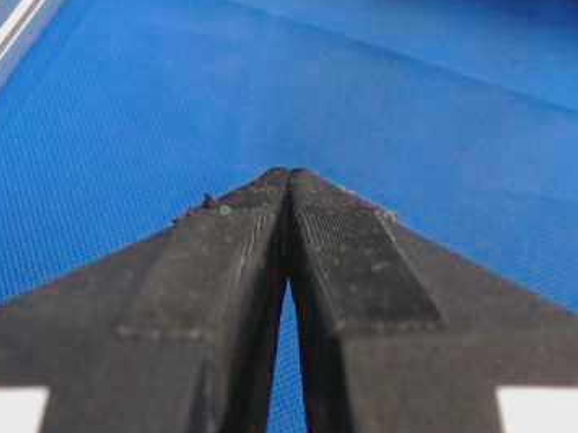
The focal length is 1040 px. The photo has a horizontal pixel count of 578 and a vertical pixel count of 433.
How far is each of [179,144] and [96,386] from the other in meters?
0.200

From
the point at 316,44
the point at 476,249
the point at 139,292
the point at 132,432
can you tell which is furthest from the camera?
the point at 316,44

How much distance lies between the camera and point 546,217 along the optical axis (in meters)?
0.263

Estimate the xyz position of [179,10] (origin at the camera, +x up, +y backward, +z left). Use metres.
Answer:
(0.059, -0.294, 0.031)

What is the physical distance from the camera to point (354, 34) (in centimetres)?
29.3

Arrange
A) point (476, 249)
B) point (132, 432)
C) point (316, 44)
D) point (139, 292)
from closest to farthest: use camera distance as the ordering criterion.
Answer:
point (132, 432) < point (139, 292) < point (476, 249) < point (316, 44)

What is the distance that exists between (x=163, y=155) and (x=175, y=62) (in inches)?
1.25

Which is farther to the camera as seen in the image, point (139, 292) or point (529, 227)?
point (529, 227)

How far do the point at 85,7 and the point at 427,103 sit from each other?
10.1 cm

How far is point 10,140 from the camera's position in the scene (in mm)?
265

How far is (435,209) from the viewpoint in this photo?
0.262 metres

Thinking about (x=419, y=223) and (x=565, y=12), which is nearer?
(x=419, y=223)

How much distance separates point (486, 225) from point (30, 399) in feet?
0.665

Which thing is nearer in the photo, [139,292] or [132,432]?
[132,432]

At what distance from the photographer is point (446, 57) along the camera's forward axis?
29.0 centimetres

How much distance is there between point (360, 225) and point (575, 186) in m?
0.165

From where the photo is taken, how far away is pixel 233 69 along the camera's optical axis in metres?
0.283

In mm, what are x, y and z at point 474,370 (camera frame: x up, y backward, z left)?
(-11, -72, -13)

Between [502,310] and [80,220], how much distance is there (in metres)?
0.184

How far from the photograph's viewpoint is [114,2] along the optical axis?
11.56 inches

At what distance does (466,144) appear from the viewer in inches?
10.79

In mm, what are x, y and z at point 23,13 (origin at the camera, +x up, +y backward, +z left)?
(55, -277, 72)

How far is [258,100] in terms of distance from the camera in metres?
0.278
